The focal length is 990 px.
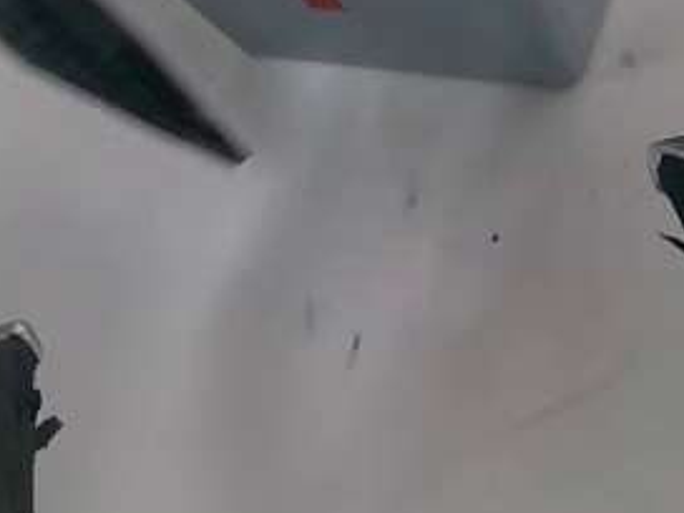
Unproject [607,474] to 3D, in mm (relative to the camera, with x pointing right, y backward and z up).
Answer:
(39, -151, -32)

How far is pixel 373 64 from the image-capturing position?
0.185m

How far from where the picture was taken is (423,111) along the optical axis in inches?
7.15

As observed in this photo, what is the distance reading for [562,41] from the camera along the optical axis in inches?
6.32

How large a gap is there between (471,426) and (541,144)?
1.98 inches

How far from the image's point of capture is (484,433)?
0.518 ft

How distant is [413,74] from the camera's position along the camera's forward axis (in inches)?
7.28

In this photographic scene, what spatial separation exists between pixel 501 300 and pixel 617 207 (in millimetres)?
24

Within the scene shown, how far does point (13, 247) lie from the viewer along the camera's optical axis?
200 millimetres

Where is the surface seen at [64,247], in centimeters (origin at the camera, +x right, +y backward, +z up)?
(-5.6, -19.5, 0.2)

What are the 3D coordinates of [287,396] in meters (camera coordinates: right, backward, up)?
(-0.010, -0.170, -0.024)

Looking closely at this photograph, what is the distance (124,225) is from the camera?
19.2cm

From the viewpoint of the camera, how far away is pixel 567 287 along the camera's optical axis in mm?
162

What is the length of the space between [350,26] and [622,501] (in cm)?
8.9

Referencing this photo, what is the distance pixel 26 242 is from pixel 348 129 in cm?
7.1

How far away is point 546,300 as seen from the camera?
6.40 inches
